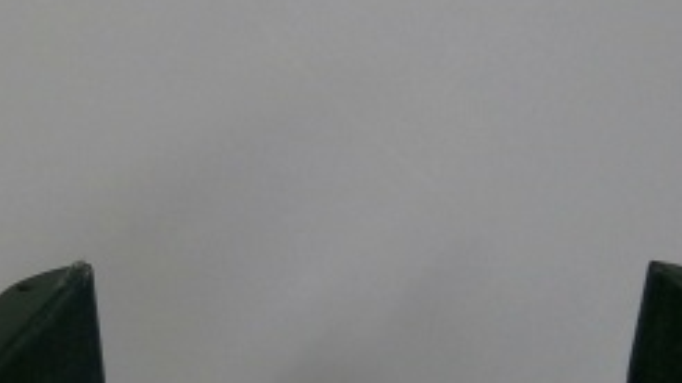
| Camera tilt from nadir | 36° |
